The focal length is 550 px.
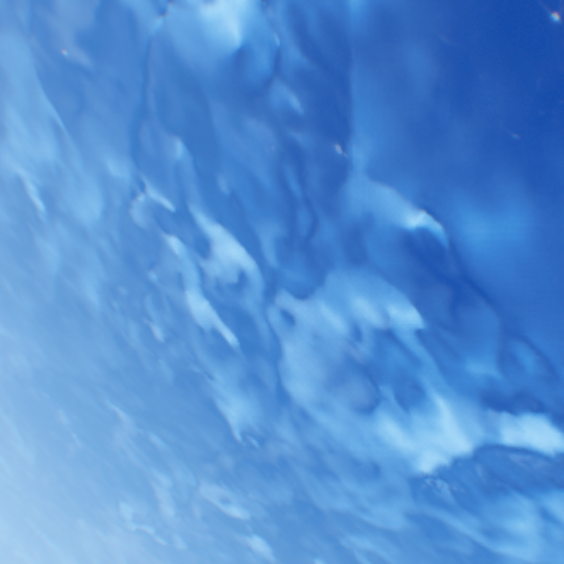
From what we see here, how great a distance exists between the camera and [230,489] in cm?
1822

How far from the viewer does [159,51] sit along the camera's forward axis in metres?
11.5

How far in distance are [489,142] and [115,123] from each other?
340 inches

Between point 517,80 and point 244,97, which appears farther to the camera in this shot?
point 244,97

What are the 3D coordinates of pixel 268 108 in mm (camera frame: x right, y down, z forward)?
(-182, -3073, 10437)

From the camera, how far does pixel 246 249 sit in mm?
12451

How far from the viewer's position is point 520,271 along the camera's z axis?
8.62 metres

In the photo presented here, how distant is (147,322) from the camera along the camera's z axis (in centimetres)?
1645

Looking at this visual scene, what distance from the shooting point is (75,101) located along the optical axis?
45.3ft

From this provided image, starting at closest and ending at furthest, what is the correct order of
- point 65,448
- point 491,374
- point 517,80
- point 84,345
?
1. point 517,80
2. point 491,374
3. point 84,345
4. point 65,448

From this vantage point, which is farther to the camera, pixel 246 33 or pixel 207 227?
pixel 207 227

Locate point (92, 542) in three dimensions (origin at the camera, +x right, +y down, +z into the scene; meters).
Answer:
(-10.94, 15.34, 31.56)

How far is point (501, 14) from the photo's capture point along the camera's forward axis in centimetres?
741

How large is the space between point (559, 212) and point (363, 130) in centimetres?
344

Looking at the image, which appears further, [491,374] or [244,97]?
[244,97]

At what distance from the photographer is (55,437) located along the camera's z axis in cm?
2626

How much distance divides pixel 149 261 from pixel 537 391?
10.1m

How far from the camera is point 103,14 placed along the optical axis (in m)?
12.0

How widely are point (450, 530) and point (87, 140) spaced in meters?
12.9

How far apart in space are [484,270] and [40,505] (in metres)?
34.3

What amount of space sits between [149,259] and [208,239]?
259 centimetres

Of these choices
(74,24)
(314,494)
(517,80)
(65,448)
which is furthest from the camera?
(65,448)

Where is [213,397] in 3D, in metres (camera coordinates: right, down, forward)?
(-1.96, 3.50, 16.15)
